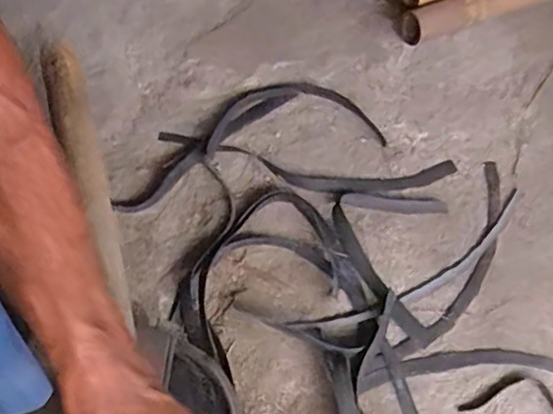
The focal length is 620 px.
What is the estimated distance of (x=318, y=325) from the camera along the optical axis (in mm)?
549

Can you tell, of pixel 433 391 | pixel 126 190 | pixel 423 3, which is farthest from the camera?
pixel 423 3

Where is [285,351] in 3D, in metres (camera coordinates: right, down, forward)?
(0.007, 0.125, 0.530)

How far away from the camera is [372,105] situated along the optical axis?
28.27 inches

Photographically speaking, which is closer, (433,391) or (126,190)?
(433,391)

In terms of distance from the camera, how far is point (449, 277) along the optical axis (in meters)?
0.599

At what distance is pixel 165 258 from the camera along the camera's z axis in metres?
0.577

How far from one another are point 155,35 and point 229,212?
279 millimetres

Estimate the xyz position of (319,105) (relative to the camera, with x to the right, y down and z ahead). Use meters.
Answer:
(0.045, -0.111, 0.714)

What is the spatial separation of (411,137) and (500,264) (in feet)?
0.549

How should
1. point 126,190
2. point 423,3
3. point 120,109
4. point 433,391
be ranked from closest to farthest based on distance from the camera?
point 433,391 < point 126,190 < point 120,109 < point 423,3

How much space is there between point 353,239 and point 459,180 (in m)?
0.147

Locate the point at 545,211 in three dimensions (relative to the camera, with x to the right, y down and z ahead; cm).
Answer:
(26.6, 0.7, 65.6)

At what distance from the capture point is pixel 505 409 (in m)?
0.535

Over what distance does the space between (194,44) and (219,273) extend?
0.314m

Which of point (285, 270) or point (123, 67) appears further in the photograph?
point (123, 67)

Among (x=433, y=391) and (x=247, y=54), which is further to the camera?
(x=247, y=54)

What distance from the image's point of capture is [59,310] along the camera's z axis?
1.065 ft

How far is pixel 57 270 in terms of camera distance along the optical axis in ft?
1.088

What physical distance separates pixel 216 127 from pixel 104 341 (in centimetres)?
38.2

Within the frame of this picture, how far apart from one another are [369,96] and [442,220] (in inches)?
6.87

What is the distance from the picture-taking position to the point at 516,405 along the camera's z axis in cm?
54.0

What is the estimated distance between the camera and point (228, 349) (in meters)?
0.526
